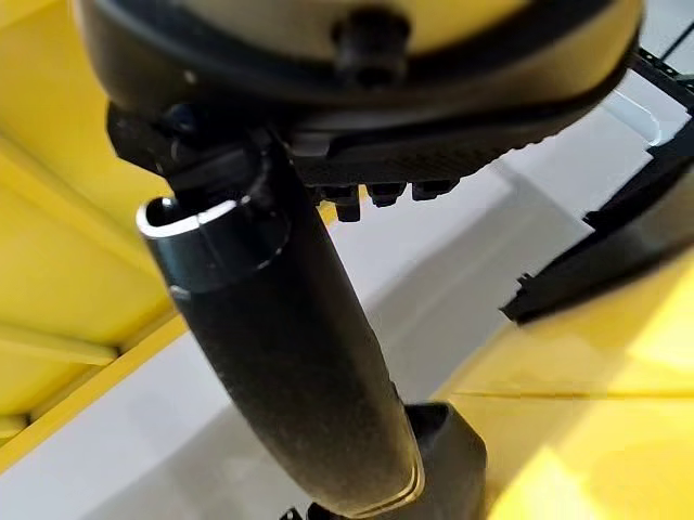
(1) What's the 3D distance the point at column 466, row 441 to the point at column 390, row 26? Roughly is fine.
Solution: My estimate is 7 in.
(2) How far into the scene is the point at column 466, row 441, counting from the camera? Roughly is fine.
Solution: The depth is 6 in.
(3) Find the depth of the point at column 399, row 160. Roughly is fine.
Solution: 3 in.
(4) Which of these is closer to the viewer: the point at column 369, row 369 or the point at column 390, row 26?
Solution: It's the point at column 390, row 26.
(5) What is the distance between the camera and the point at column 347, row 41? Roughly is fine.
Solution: 2 in, roughly.
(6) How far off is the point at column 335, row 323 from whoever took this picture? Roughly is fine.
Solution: It's about 3 in away.
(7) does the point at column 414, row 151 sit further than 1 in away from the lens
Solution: Yep
